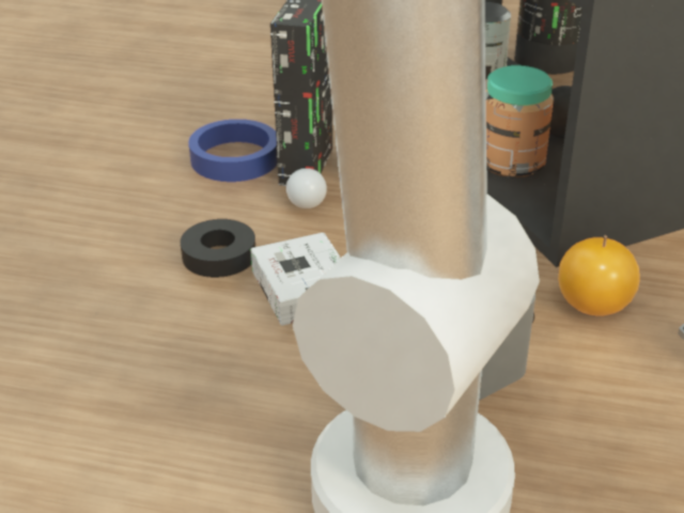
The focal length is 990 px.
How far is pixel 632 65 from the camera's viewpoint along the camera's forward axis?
819mm

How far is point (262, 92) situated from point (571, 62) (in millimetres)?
393

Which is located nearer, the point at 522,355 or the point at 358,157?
the point at 358,157

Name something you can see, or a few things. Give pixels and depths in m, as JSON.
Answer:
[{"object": "ball", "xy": [306, 188], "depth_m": 0.974}]

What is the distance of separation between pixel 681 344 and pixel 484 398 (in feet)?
0.60

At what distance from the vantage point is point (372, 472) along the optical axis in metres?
0.64

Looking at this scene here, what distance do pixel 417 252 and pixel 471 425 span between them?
5.98 inches

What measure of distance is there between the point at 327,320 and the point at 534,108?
1.612 ft

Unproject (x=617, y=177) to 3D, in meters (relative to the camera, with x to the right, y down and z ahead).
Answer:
(0.248, -0.071, 0.885)

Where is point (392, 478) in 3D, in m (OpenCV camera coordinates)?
(0.032, 0.142, 0.632)

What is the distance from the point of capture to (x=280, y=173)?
1028mm

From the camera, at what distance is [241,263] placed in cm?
90.8

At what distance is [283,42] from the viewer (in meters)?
0.94

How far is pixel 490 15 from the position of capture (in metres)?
1.03

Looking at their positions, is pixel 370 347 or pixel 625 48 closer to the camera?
pixel 370 347

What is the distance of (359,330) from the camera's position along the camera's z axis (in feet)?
1.81

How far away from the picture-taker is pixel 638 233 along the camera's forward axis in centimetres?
93.9

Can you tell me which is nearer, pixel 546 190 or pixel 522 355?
pixel 522 355
